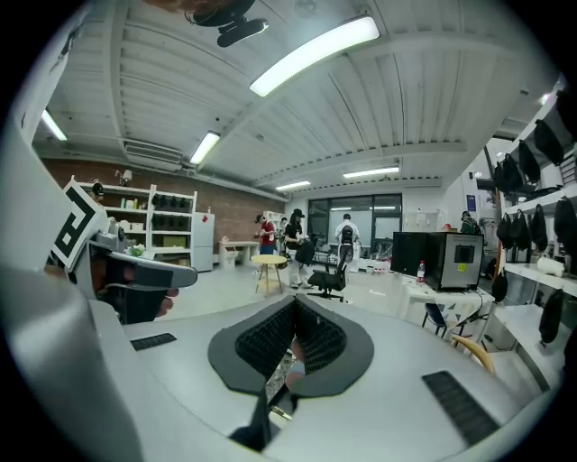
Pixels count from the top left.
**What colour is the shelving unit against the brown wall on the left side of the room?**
The shelving unit is white.

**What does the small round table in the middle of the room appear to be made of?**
The small round table appears to be made of wood.

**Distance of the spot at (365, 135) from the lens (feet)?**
6.3

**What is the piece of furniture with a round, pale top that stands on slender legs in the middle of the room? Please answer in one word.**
Table

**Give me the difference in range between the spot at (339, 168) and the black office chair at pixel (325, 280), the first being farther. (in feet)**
4.5

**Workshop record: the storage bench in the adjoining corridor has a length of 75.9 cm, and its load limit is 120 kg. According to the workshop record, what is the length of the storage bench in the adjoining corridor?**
75.9 cm

